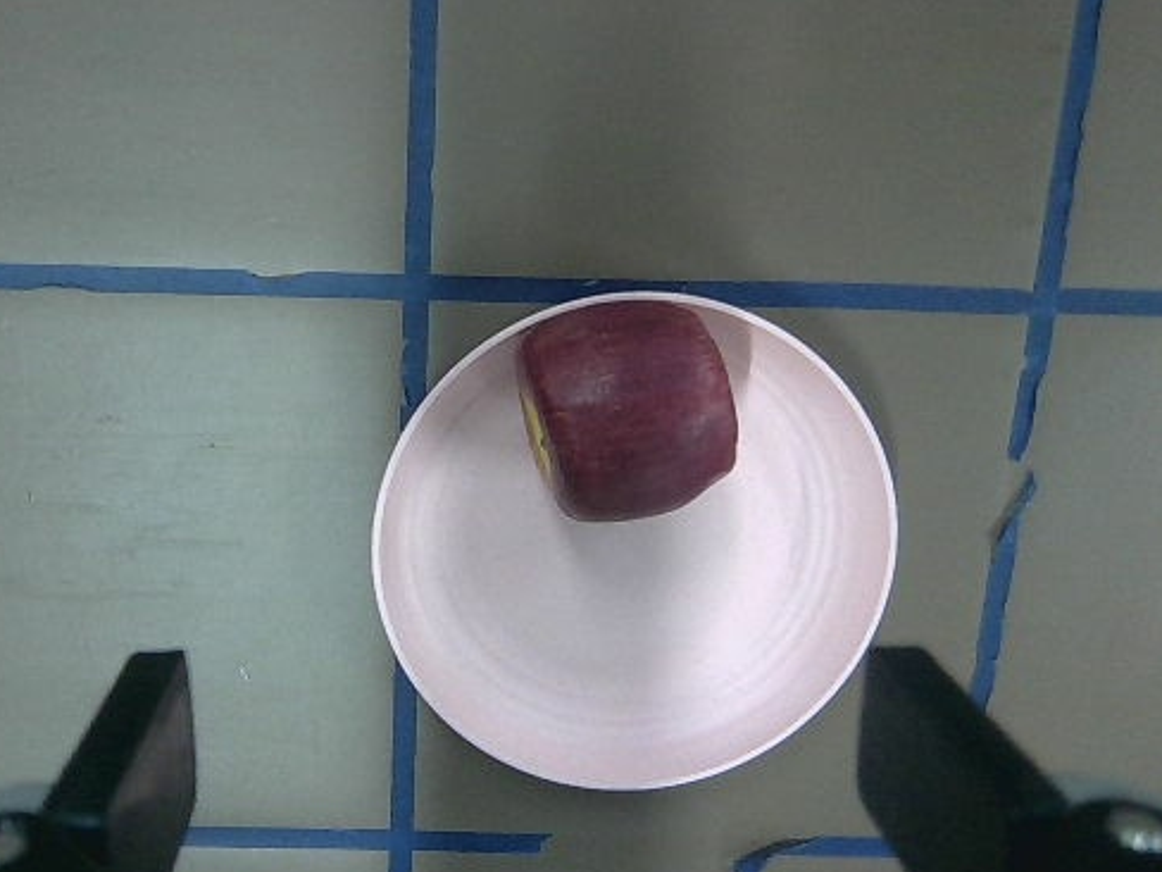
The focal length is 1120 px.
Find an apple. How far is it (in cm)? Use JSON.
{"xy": [627, 401], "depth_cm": 35.3}
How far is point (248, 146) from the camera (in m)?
0.41
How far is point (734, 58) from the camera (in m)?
0.40
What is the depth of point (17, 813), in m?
0.11
